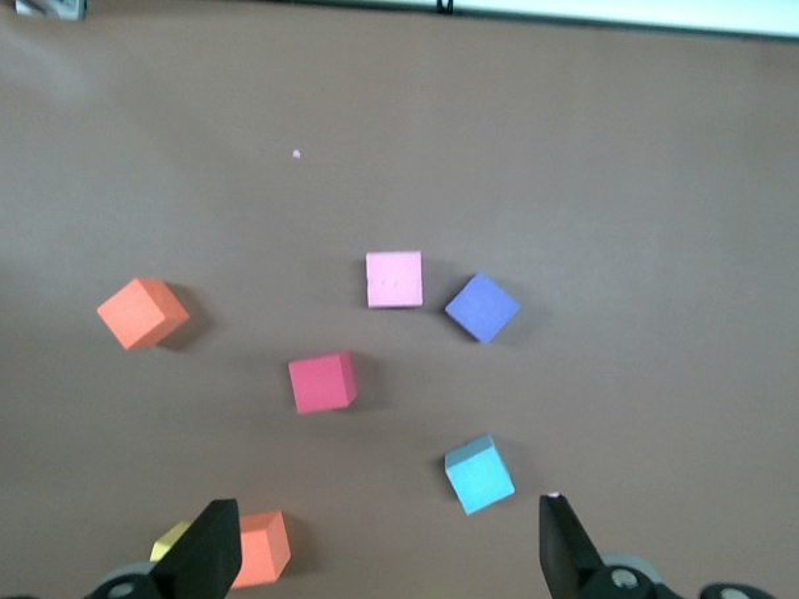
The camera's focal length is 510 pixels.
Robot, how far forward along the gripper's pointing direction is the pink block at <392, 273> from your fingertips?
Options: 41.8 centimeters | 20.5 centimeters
41.8 centimeters
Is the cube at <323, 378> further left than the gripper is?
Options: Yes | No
Yes
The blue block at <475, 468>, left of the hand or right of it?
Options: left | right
right
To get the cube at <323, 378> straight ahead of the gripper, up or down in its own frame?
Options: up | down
down
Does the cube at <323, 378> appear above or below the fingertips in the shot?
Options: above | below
above
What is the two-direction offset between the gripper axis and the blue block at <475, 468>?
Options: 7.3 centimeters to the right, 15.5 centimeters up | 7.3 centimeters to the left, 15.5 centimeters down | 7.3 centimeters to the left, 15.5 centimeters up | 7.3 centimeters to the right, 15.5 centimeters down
7.3 centimeters to the right, 15.5 centimeters down
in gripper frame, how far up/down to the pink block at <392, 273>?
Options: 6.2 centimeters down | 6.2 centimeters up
6.2 centimeters up
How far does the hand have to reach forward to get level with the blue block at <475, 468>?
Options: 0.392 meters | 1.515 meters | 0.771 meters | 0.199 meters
0.392 meters
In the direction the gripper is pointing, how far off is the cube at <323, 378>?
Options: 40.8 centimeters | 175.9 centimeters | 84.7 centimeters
40.8 centimeters
